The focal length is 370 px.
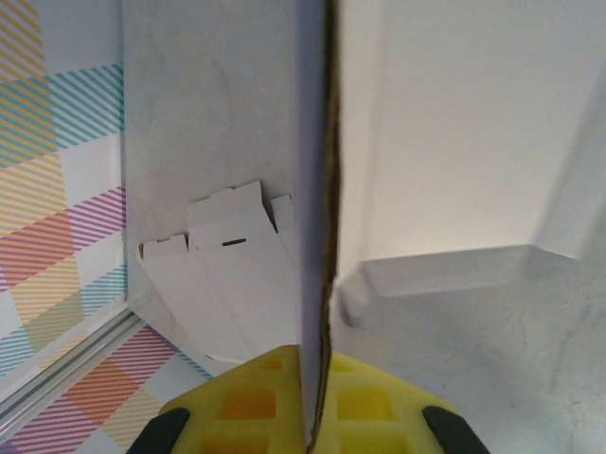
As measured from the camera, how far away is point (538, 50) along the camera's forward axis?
0.726 feet

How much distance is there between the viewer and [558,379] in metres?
0.32

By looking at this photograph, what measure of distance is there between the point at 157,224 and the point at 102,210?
81mm

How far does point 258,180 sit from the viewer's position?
1.266ft

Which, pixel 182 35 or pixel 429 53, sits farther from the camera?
pixel 182 35

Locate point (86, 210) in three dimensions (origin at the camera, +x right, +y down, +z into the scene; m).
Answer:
(-0.285, -0.024, 0.496)

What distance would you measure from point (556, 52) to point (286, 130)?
0.670 ft

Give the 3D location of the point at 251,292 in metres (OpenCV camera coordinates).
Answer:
(-0.058, 0.079, 0.456)

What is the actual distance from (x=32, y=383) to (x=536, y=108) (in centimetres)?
77.5

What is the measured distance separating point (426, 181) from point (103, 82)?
35.7 cm

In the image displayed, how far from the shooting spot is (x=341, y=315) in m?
0.42

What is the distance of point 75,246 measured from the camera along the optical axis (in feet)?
1.70

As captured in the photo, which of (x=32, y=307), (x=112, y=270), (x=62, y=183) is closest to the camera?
(x=62, y=183)

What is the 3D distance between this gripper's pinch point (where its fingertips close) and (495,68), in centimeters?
23.5

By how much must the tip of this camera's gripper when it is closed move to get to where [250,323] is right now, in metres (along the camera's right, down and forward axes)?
(-0.065, 0.090, 0.399)

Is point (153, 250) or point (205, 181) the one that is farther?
point (153, 250)

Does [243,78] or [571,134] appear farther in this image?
[243,78]

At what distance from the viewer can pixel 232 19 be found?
1.025ft

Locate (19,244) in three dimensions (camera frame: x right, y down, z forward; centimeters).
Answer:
(-33.1, 1.9, 43.7)

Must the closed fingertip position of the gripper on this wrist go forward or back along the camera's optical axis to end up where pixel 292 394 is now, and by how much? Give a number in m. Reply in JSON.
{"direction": "back", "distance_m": 0.025}

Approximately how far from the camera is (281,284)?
419 millimetres

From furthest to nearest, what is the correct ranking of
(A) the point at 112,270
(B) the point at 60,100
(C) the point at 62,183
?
(A) the point at 112,270 > (C) the point at 62,183 > (B) the point at 60,100

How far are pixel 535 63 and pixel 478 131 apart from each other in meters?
0.05

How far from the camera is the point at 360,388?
0.231ft

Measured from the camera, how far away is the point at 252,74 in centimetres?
32.8

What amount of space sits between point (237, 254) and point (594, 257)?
0.33 metres

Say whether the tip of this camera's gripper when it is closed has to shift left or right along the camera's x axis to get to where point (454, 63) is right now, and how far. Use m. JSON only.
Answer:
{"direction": "right", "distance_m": 0.102}
